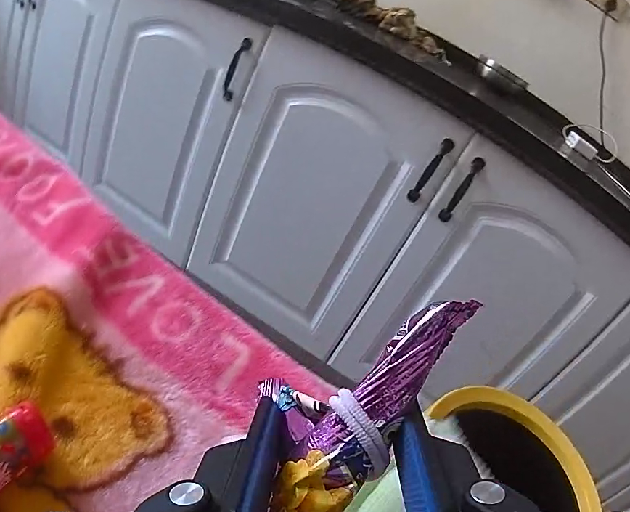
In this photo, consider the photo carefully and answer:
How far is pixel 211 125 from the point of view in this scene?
852mm

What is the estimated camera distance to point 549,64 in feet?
3.299

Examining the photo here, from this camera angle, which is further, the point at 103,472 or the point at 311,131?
the point at 311,131

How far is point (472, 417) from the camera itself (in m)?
0.473

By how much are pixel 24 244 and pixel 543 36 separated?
1223mm

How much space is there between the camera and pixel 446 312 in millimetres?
113

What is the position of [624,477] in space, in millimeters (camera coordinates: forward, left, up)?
(768, -731, -501)

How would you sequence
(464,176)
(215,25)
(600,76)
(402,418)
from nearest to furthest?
(402,418) → (464,176) → (215,25) → (600,76)

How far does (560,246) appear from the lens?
0.668m

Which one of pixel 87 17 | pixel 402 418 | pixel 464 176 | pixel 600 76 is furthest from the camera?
pixel 600 76

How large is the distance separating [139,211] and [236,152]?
33.8cm

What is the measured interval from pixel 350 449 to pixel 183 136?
0.895m

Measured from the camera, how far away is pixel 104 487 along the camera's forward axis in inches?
7.88

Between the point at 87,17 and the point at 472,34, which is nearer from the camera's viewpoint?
the point at 87,17

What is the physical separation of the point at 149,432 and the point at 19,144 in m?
0.342

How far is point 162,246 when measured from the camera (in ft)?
3.435

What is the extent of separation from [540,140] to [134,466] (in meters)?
0.659

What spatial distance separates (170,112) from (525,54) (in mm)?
904

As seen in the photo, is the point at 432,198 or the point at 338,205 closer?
the point at 432,198

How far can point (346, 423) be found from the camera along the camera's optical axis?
9.7 centimetres

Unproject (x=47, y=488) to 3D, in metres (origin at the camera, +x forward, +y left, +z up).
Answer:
(0.183, 0.145, -0.119)

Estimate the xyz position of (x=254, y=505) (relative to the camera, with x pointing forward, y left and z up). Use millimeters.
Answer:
(74, 12, -47)

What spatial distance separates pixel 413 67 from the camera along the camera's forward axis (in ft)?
2.113
